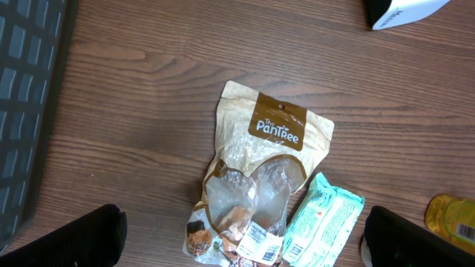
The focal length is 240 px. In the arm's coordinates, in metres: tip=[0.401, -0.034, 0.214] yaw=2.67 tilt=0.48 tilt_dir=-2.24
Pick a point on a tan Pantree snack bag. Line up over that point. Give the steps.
Tan Pantree snack bag: at (272, 137)
Where the gripper would land: (221, 164)
Offset right in the image ≈ 0.061 m
Offset up in the image ≈ 0.032 m
Image right, in the arm's axes = (cos(yaw), sin(yaw)) = (cos(2.67), sin(2.67)) = (-0.891, 0.454)
Image up, in the arm's axes = (-sin(yaw), cos(yaw)) = (-0.454, -0.891)
Move = offset right × image right + offset up × image up = 0.061 × (-0.891, 0.454) + 0.032 × (-0.454, -0.891) = (-0.069, -0.001) m
Goal = tip + move = (0.401, -0.034) + (-0.069, -0.001) = (0.332, -0.035) m
Distance to move = √((-0.069)² + (-0.001)²) = 0.069 m
Lined up to begin with (within 0.02 m)? 0.069 ≥ 0.02, so no
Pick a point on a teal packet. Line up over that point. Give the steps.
Teal packet: at (320, 226)
Where the gripper would land: (221, 164)
Offset right in the image ≈ 0.127 m
Offset up in the image ≈ -0.079 m
Image right, in the arm's axes = (cos(yaw), sin(yaw)) = (cos(2.67), sin(2.67)) = (-0.891, 0.454)
Image up, in the arm's axes = (-sin(yaw), cos(yaw)) = (-0.454, -0.891)
Move = offset right × image right + offset up × image up = 0.127 × (-0.891, 0.454) + (-0.079) × (-0.454, -0.891) = (-0.077, 0.128) m
Goal = tip + move = (0.401, -0.034) + (-0.077, 0.128) = (0.324, 0.094) m
Distance to move = √((-0.077)² + 0.128²) = 0.149 m
Lined up to begin with (within 0.02 m)? 0.149 ≥ 0.02, so no
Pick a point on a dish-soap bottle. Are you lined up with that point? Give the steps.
Dish-soap bottle: at (450, 210)
Where the gripper would land: (221, 164)
Offset right in the image ≈ 0.300 m
Offset up in the image ≈ -0.059 m
Image right, in the arm's axes = (cos(yaw), sin(yaw)) = (cos(2.67), sin(2.67)) = (-0.891, 0.454)
Image up, in the arm's axes = (-sin(yaw), cos(yaw)) = (-0.454, -0.891)
Move = offset right × image right + offset up × image up = 0.300 × (-0.891, 0.454) + (-0.059) × (-0.454, -0.891) = (-0.241, 0.189) m
Goal = tip + move = (0.401, -0.034) + (-0.241, 0.189) = (0.160, 0.155) m
Distance to move = √((-0.241)² + 0.189²) = 0.306 m
Lined up (within 0.02 m)? 0.306 ≥ 0.02, so no
